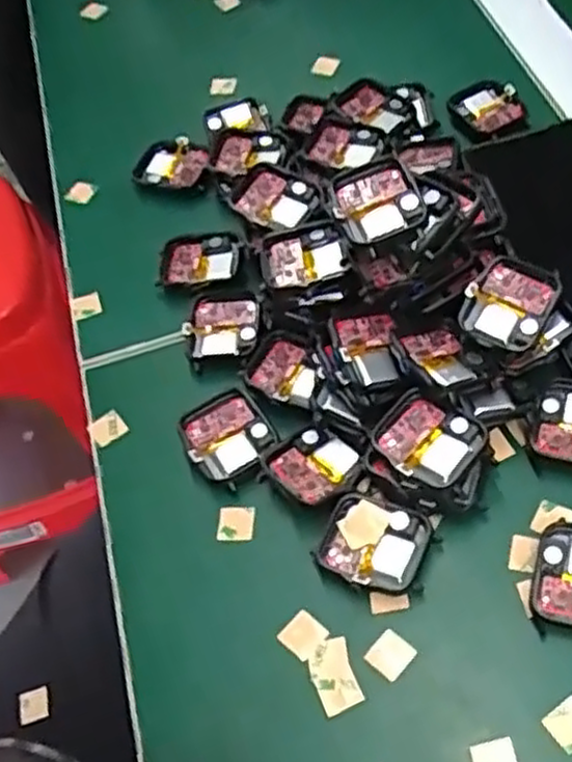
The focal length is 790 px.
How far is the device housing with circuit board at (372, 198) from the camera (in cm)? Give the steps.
Endpoints: (334, 218), (417, 185)
Physical size ~ 3.9 cm
Size in pixels = sqrt((417 - 334)**2 + (218 - 185)**2) = 89 px
Depth = focal length * physical size / size in pixels = 790 * 3.9 / 89 = 34.6 cm
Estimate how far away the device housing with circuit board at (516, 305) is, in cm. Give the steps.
Endpoints: (522, 262), (487, 348)
Physical size ~ 4.2 cm
Size in pixels = sqrt((522 - 487)**2 + (348 - 262)**2) = 93 px
Depth = focal length * physical size / size in pixels = 790 * 4.2 / 93 = 35.7 cm
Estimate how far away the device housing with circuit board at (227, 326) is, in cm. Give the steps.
Endpoints: (184, 329), (260, 329)
Physical size ~ 3.8 cm
Size in pixels = 260 - 184 = 76 px
Depth = focal length * physical size / size in pixels = 790 * 3.8 / 76 = 39.5 cm
